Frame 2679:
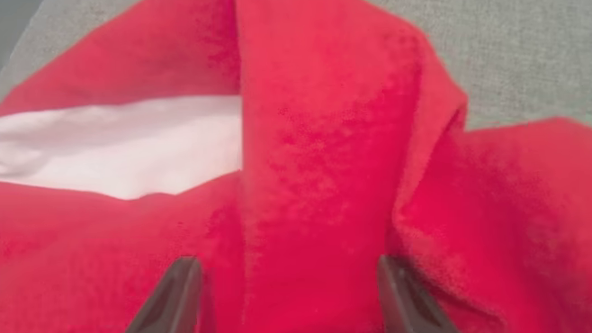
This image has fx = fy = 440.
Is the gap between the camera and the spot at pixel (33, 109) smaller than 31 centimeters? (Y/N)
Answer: Y
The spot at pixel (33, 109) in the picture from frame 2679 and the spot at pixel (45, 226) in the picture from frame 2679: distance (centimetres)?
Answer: 4.4 centimeters
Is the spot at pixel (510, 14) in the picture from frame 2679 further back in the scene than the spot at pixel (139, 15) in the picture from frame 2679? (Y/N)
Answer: Y
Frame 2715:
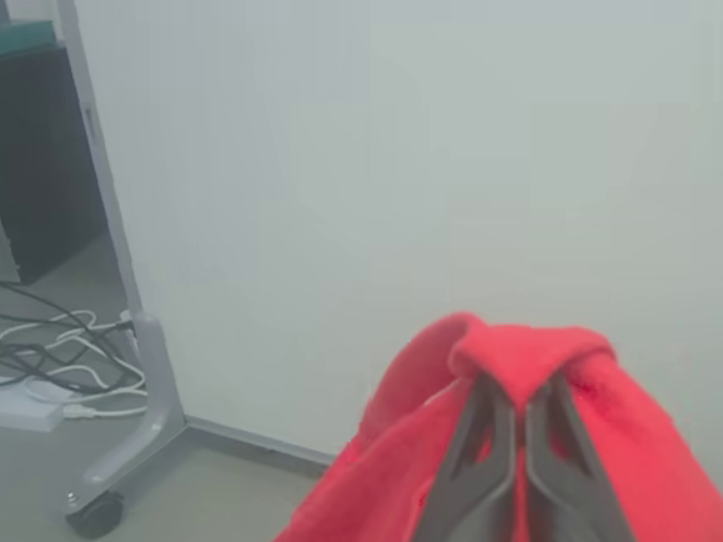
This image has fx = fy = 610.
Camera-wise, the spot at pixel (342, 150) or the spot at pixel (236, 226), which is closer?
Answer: the spot at pixel (342, 150)
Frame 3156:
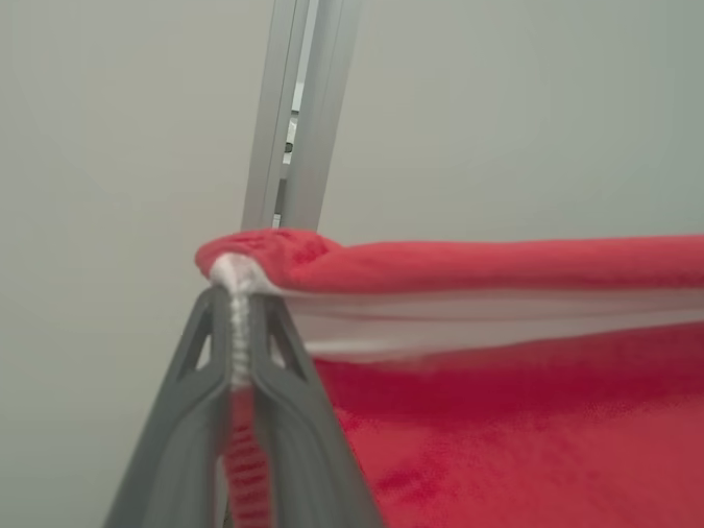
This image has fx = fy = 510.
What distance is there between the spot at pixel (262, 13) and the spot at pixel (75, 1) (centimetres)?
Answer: 14.4 centimeters
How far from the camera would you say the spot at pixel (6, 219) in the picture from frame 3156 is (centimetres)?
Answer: 36.7 centimeters
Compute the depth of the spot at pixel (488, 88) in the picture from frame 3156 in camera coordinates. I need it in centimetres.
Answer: 47.3 centimeters
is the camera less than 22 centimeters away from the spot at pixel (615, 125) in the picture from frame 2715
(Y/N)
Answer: N
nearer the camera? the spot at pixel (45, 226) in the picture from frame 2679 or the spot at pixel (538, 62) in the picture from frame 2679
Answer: the spot at pixel (45, 226) in the picture from frame 2679
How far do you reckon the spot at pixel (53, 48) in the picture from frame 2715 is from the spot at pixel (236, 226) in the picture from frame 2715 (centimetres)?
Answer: 117.6 centimeters
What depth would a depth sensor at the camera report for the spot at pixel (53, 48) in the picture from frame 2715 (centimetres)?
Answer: 169.2 centimeters
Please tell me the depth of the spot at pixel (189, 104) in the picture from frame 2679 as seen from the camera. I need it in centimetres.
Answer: 15.9 centimeters
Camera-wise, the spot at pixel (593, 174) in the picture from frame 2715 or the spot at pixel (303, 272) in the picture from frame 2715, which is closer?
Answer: the spot at pixel (593, 174) in the picture from frame 2715
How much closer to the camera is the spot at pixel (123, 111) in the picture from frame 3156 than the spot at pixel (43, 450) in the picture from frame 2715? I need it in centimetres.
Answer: 65.7 centimeters
